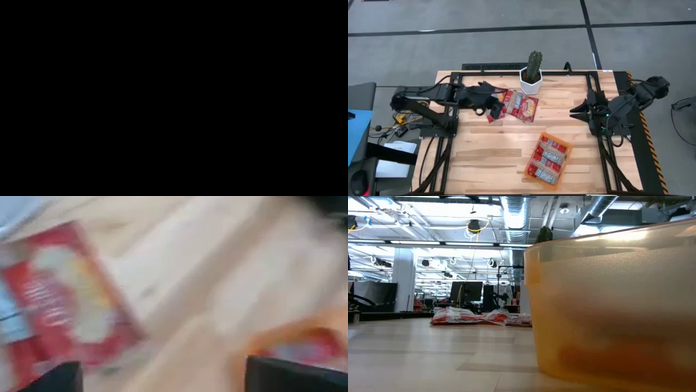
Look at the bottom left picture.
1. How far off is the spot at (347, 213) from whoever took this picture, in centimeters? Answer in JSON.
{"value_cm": 66.1}
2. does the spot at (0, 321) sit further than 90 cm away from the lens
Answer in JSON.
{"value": false}
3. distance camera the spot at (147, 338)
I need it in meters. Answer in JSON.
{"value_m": 0.477}
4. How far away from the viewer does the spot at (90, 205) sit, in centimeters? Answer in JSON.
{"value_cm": 53.3}
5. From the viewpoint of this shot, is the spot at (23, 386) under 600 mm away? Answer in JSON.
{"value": true}
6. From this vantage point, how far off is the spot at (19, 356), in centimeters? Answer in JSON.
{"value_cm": 38.5}
